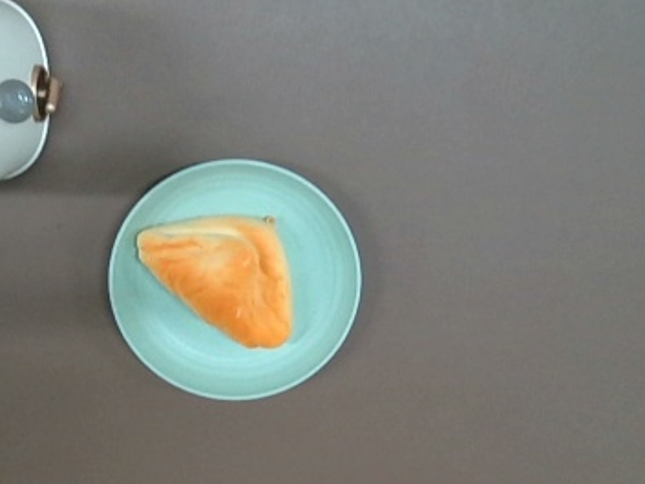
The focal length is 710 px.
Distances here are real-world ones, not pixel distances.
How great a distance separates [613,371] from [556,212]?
0.15 meters

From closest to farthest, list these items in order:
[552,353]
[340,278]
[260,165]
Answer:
[260,165]
[340,278]
[552,353]

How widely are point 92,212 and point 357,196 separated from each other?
0.21 meters

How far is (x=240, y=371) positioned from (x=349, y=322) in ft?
0.33

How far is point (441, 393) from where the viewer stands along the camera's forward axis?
2.013 feet

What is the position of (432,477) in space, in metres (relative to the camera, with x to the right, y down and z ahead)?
(0.097, 0.211, 0.633)

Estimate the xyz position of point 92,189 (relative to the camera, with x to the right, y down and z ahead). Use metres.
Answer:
(-0.180, -0.042, 0.538)

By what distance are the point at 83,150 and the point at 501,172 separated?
32.6cm

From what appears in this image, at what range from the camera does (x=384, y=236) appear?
1.885 ft

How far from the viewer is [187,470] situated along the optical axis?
0.60 meters

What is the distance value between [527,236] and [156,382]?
12.90 inches

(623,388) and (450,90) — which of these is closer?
(450,90)

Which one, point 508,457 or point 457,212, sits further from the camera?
point 508,457

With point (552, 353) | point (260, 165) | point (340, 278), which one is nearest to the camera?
point (260, 165)

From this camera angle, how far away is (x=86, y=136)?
528mm

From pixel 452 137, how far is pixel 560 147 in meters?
0.09

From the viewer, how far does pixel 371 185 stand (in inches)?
22.18

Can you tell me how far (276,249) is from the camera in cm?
54.7

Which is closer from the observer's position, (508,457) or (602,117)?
(602,117)

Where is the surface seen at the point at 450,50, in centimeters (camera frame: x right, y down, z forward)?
(9.4, -14.3, 54.7)

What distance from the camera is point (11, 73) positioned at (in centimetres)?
41.7

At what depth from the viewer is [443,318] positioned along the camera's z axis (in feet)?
1.96

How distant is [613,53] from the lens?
562 mm
